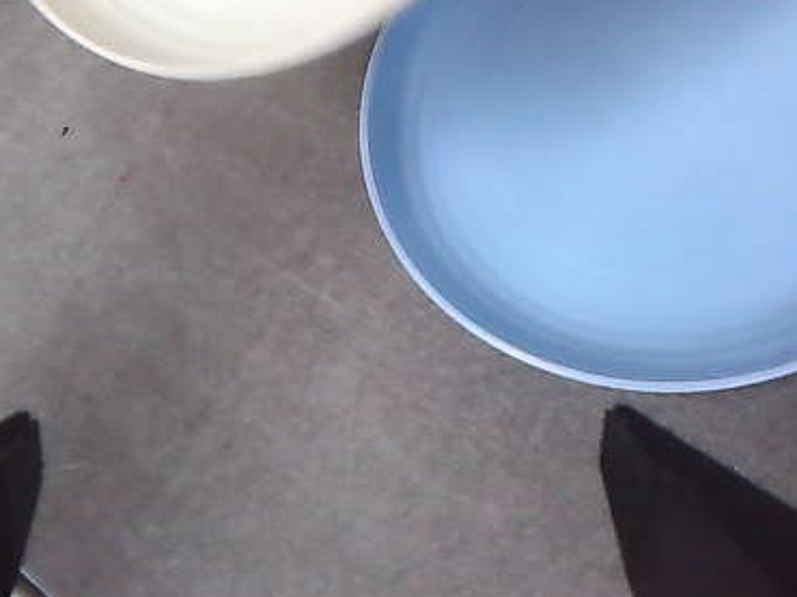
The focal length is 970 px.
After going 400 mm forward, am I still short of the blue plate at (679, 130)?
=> no
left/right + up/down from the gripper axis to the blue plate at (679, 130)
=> 120 mm right and 22 mm down
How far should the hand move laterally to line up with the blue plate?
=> 120 mm right
